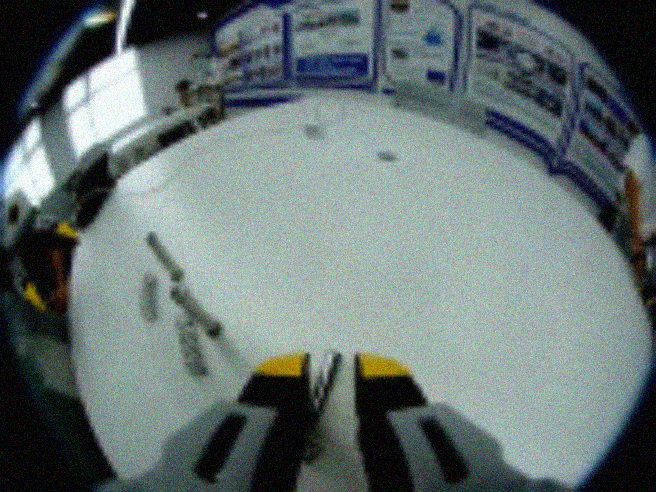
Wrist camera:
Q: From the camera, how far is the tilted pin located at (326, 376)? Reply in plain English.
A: I'd estimate 0.126 m.
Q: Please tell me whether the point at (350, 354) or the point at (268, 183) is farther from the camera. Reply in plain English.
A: The point at (268, 183) lies farther out.
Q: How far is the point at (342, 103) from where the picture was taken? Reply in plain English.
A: 0.772 m from the camera.
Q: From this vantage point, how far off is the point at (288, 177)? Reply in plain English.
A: 0.303 m from the camera.
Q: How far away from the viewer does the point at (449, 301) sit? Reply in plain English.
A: It's 0.169 m away.
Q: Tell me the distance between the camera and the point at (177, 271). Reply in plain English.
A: Maybe 0.178 m.
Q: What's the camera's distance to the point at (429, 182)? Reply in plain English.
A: 0.305 m, roughly.
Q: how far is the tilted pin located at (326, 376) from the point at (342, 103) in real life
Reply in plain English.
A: 0.975 m
